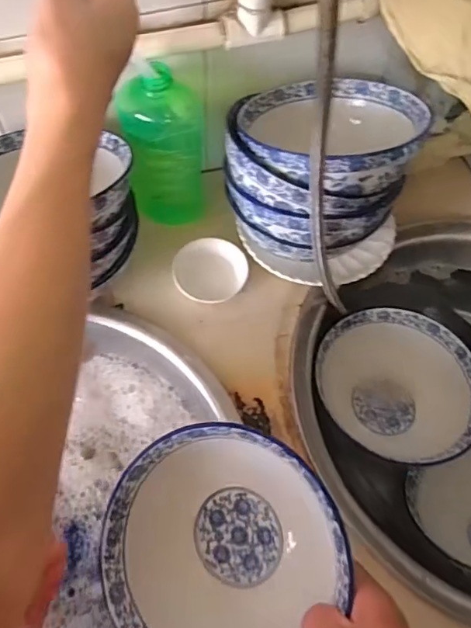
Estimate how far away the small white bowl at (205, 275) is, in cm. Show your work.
Opposite edges: (171, 271), (249, 271)
Physical size ≈ 9.8 cm
Size in the image = 249 - 171 = 78 px
Focal length ≈ 520 px
Depth = focal length * physical size / size in the image = 520 * 9.8 / 78 = 65.3 cm
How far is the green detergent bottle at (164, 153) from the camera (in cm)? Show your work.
Opposite edges: (151, 62), (190, 223)
Physical size ≈ 20.4 cm
Size in the image = sqrt((190 - 151)^2 + (223 - 62)^2) = 166 px
Depth = focal length * physical size / size in the image = 520 * 20.4 / 166 = 63.9 cm
